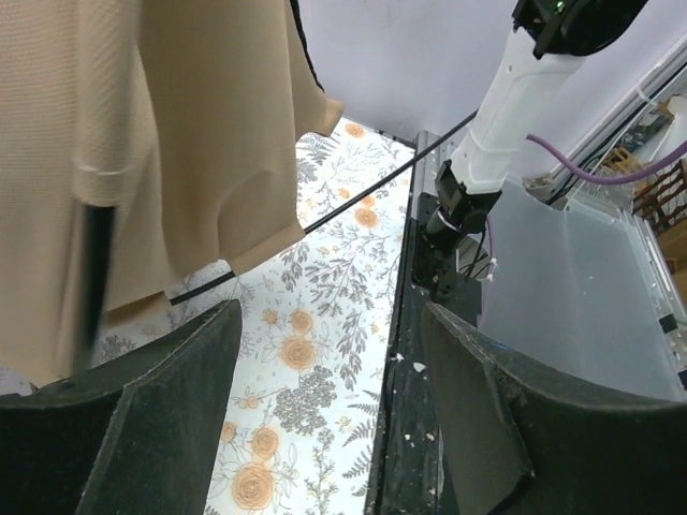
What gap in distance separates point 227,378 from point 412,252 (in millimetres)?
540

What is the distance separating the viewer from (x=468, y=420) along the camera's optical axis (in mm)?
100

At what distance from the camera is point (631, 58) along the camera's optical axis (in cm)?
68.0

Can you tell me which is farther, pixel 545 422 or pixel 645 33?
pixel 645 33

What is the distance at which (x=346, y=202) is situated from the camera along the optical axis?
665mm

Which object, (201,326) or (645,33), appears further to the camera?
(645,33)

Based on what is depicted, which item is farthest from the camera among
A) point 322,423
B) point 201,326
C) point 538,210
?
point 538,210

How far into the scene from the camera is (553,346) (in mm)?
637

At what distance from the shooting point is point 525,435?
2.75 inches

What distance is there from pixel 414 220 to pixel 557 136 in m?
0.365

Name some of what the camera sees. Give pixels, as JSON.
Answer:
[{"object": "canvas", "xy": [193, 129]}]

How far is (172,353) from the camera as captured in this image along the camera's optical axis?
3.73 inches

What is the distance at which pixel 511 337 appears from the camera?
24.30 inches

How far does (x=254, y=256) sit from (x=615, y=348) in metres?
0.639

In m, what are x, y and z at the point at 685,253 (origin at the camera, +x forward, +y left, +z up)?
(1.913, -1.612, 0.036)

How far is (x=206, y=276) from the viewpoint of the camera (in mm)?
510

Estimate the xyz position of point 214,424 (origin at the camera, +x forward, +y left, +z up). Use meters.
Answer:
(0.119, 0.034, -0.046)

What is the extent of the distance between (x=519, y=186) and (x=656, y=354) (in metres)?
0.390
